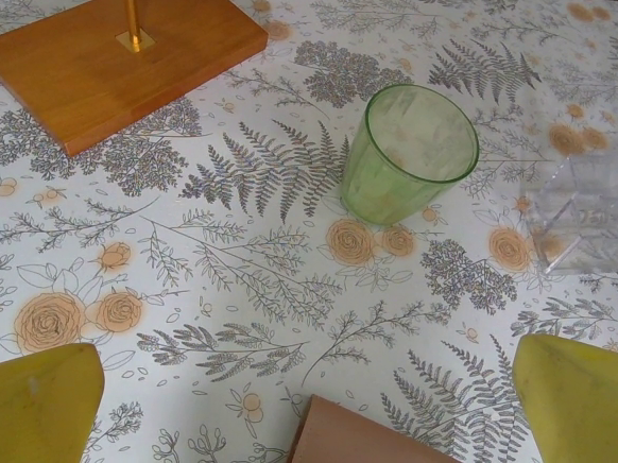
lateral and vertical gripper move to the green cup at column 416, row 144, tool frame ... 9.1 cm right, 2.6 cm down
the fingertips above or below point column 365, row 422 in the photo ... above
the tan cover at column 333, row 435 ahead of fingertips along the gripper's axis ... 9.2 cm
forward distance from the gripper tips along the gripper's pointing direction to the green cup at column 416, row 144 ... 24.8 cm
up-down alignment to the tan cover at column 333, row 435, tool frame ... 15.7 cm down
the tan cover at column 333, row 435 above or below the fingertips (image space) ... below
